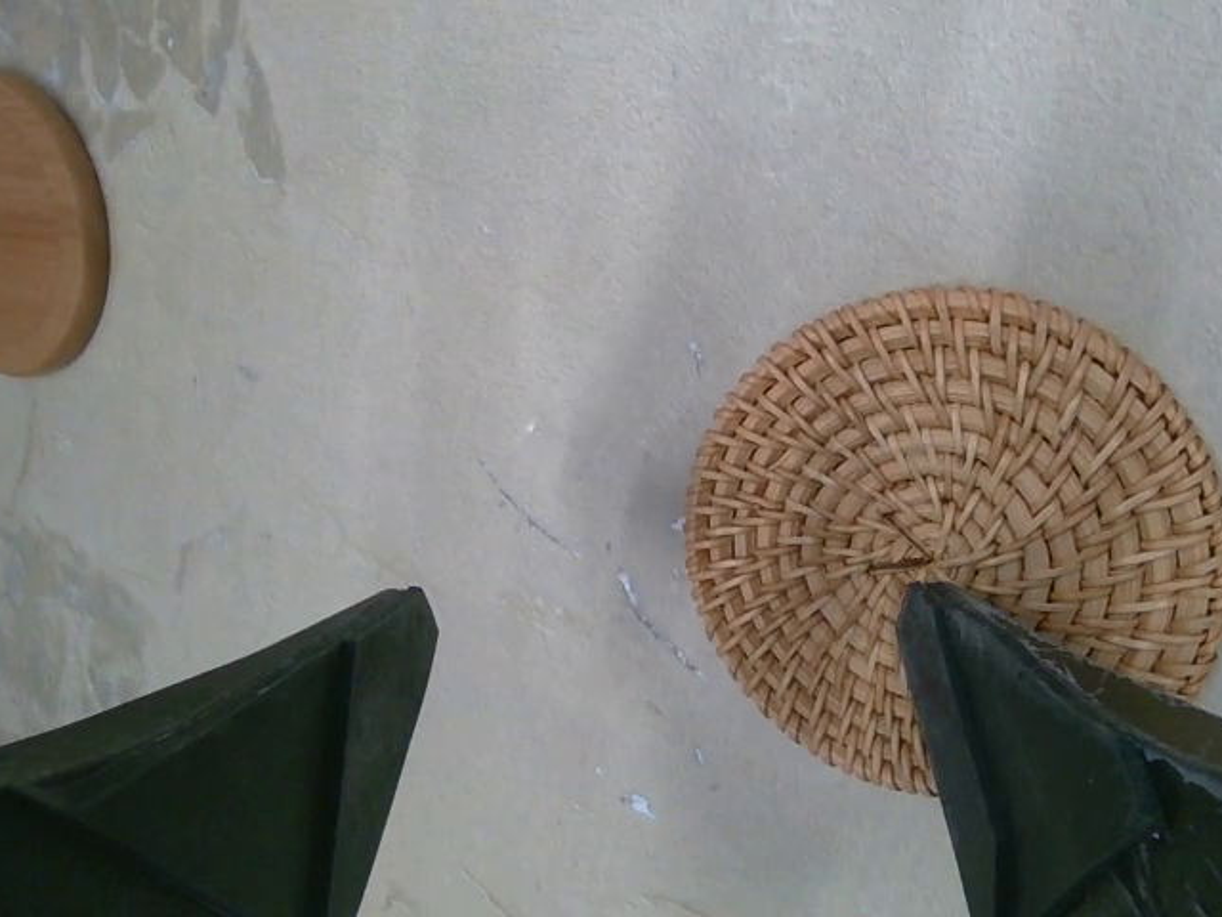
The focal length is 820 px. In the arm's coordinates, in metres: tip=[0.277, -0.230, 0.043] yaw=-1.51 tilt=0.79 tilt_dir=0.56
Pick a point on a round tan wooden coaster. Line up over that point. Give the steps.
Round tan wooden coaster: at (6, 201)
Spot straight below the gripper: (724, 572)
Gap right in the picture ~ -0.233 m
Gap up in the picture ~ 0.087 m
Picture right, in the arm's axes = (cos(yaw), sin(yaw)) = (cos(-1.51), sin(-1.51)) = (0.061, -0.998)
Picture up, in the arm's axes = (-sin(yaw), cos(yaw)) = (0.998, 0.061)
Move = gap right * picture right + gap up * picture up = -0.233 * (0.061, -0.998) + 0.087 * (0.998, 0.061) = (0.073, 0.238) m
New position = tip + move = (0.277, -0.230) + (0.073, 0.238) = (0.350, 0.008) m
Length of the move = sqrt(0.073**2 + 0.238**2) = 0.249 m
Already lined up (within 0.02 m)? 0.249 >= 0.02, so no
